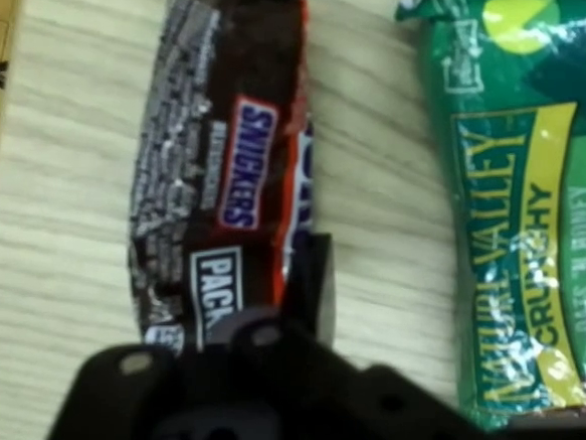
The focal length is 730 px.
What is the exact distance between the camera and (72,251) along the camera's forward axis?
0.599 ft

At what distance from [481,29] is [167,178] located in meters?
0.067

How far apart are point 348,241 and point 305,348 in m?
0.066

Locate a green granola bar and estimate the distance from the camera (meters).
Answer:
(539, 203), 0.145 meters

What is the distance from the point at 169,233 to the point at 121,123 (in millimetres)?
34

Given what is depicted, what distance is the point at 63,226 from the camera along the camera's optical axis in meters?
0.181

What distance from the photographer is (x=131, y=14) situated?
0.163 m

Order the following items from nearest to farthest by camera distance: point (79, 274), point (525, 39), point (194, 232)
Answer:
point (525, 39) → point (194, 232) → point (79, 274)

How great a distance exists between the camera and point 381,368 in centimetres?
9.8

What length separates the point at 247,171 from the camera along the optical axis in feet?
0.485

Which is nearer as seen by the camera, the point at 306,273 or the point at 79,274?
the point at 306,273

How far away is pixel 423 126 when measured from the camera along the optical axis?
164 mm

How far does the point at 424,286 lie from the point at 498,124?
0.169ft

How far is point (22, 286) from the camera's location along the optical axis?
18.6 cm

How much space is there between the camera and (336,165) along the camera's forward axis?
16.9 cm

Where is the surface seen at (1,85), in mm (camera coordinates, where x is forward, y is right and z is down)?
(923, -343, -162)

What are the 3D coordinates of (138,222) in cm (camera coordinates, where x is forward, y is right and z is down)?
(15.1, -3.0, 0.0)

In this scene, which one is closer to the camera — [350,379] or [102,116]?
[350,379]
